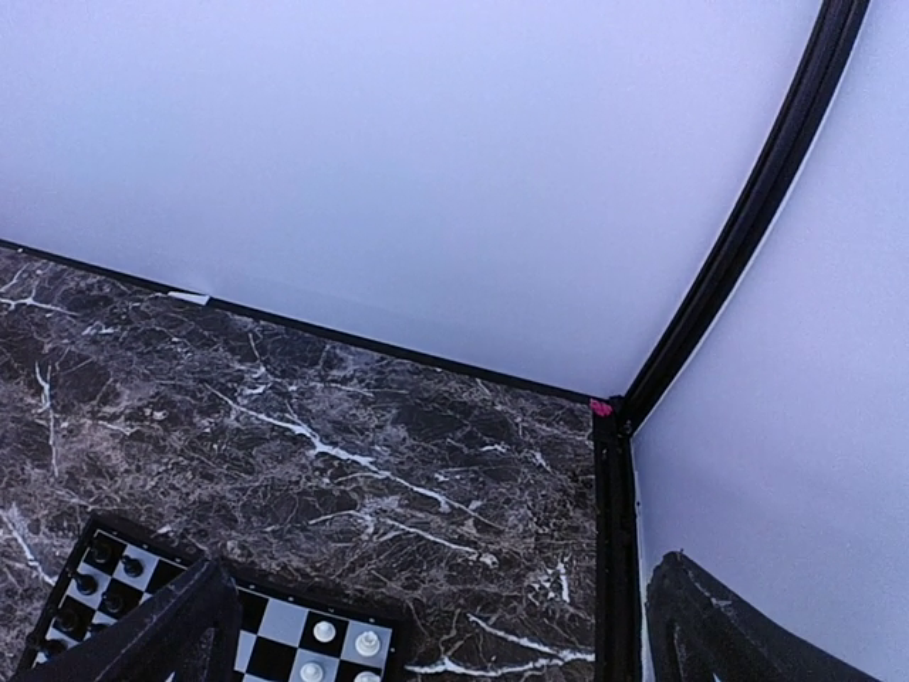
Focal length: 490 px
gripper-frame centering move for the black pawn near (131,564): left by 24.5 centimeters, down by 20.2 centimeters
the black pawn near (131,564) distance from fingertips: 34.5 centimeters
